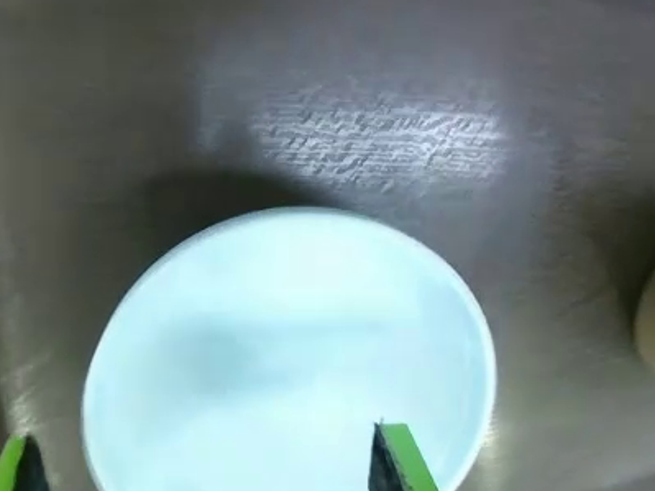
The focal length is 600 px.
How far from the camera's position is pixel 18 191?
6.76 inches

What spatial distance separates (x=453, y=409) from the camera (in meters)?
0.173

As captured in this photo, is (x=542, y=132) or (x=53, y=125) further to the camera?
(x=542, y=132)

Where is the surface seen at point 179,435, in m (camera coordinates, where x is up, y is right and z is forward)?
(-0.055, -0.042, 0.163)

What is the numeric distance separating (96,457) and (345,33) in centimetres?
14.6

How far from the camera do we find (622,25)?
0.658 ft

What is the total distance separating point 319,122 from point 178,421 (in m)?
0.101

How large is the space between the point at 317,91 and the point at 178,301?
0.079 metres

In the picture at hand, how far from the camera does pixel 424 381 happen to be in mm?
175

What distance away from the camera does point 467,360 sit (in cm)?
16.7

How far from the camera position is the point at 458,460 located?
0.172m

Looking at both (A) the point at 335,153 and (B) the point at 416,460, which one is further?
(A) the point at 335,153

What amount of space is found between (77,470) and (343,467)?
10.3 cm

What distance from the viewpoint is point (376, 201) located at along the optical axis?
19.8 centimetres

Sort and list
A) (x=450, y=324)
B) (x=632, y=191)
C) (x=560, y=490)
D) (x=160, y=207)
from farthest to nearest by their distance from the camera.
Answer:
(x=560, y=490), (x=632, y=191), (x=160, y=207), (x=450, y=324)

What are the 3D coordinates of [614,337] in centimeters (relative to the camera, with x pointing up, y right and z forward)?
(-3.8, 12.7, 24.1)

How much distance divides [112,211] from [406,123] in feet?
0.326

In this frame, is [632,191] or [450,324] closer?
[450,324]

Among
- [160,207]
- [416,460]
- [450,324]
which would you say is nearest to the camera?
[416,460]

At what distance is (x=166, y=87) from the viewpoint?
0.177 meters

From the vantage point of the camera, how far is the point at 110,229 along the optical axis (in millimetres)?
183

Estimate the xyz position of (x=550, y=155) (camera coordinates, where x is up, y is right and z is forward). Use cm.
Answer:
(3.3, 8.2, 20.8)

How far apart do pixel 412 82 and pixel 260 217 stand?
81 mm
